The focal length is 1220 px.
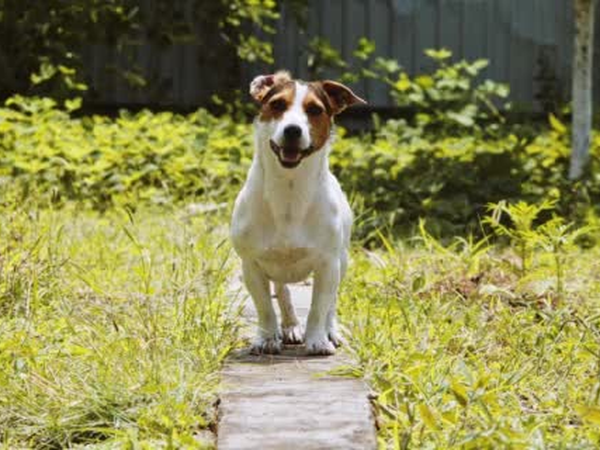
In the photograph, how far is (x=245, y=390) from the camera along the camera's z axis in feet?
11.3

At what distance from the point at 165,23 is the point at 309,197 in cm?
656

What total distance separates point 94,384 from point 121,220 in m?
3.63

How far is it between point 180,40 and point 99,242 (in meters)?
4.74

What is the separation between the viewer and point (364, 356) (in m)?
3.79

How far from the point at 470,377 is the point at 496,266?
2.56 metres

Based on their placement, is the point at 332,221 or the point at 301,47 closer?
the point at 332,221

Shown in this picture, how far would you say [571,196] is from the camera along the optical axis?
733cm

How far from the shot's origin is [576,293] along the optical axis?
16.6 ft

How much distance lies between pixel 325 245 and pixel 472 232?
10.7 feet

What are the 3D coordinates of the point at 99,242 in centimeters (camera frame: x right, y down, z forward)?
(-94, 8, 573)

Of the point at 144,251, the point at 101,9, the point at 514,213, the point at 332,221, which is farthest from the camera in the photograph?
the point at 101,9

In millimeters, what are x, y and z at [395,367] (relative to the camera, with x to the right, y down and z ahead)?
(285, 425, 3652)

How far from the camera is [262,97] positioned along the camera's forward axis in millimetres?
3997

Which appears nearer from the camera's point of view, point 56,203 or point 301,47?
point 56,203

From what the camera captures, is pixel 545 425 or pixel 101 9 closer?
pixel 545 425

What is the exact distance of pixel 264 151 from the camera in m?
4.00

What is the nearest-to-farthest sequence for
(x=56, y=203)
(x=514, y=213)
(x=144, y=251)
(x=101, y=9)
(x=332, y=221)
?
(x=332, y=221)
(x=514, y=213)
(x=144, y=251)
(x=56, y=203)
(x=101, y=9)

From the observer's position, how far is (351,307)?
4.74 m

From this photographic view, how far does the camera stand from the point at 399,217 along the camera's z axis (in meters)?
7.32

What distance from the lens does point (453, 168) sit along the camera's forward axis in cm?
768

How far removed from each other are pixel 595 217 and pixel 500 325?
2.89m

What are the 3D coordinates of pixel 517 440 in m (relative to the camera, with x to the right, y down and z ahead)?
(0.49, 0.48, 2.76)
